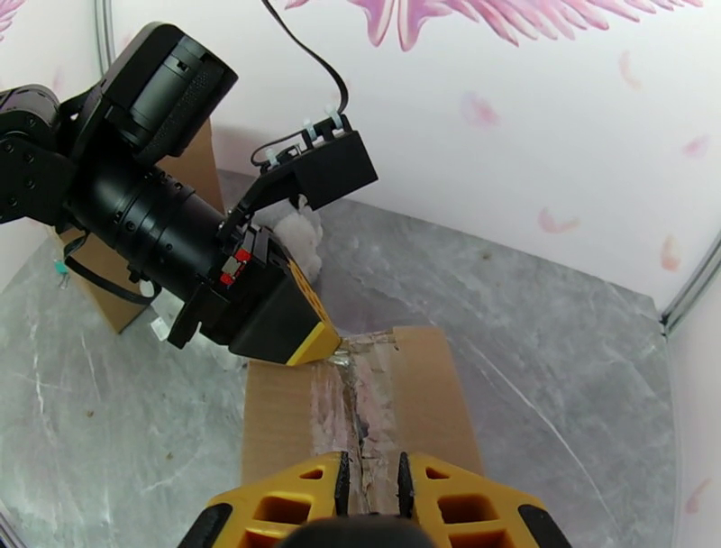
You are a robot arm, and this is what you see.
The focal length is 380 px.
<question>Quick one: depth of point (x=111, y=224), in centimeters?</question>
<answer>About 16.5 cm from the camera.</answer>
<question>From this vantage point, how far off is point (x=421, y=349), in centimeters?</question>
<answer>I'd estimate 24.4 cm.</answer>
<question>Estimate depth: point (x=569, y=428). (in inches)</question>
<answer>About 14.6 in from the camera.</answer>
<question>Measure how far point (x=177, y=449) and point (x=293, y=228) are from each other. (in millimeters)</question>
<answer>Estimated: 280 mm.</answer>
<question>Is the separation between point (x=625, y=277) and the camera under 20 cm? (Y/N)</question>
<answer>N</answer>
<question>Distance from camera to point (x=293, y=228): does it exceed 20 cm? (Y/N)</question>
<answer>Y</answer>
